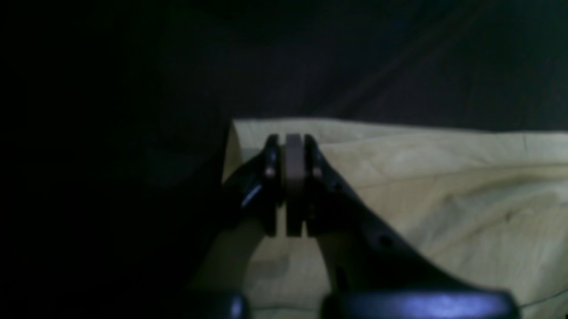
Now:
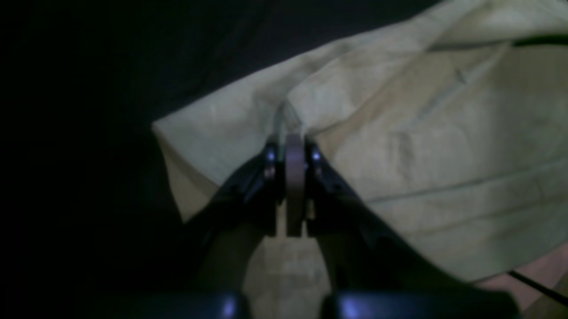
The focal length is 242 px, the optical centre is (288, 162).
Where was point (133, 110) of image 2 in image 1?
[189, 159]
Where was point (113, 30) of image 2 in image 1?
[198, 65]
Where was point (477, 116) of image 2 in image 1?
[509, 254]
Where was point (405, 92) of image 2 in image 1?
[459, 216]
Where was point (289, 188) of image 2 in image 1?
on the gripper
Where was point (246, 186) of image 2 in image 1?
on the gripper
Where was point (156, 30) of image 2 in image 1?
[247, 82]
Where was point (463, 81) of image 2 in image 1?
[507, 219]
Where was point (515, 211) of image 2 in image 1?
out of view
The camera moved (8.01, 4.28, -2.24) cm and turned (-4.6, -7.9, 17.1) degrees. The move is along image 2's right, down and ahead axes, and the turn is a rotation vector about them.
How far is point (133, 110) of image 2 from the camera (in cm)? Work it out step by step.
Match in image 1: (189, 159)
Lens distortion: small
Corrected for the turn = (189, 159) rotated by (4.6, 7.9, -17.1) degrees = (226, 164)
Shift in x = 226 - 133 = 93 px
Pixels from centre = 226 - 288 = -62 px
Depth = (focal length * move right - pixels from centre * move ahead) / shift = (242 * 8.01 - (-62) * (-2.24)) / 93 = (1938.42 - 138.88) / 93 = 1799.54 / 93 = 19.3 cm
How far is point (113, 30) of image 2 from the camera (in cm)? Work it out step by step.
Match in image 1: (198, 65)
Lens distortion: small
Corrected for the turn = (198, 65) rotated by (4.6, 7.9, -17.1) degrees = (205, 73)
Shift in x = 205 - 113 = 92 px
Pixels from centre = 205 - 288 = -83 px
Depth = (focal length * move right - pixels from centre * move ahead) / shift = (242 * 8.01 - (-83) * (-2.24)) / 92 = (1938.42 - 185.92) / 92 = 1752.5 / 92 = 19.0 cm
